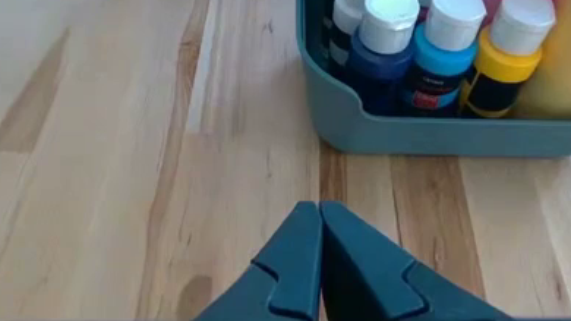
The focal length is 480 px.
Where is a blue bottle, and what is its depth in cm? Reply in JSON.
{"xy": [444, 35], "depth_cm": 23.4}
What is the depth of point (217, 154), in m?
0.30
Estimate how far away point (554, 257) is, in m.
0.26
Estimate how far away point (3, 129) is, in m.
0.31
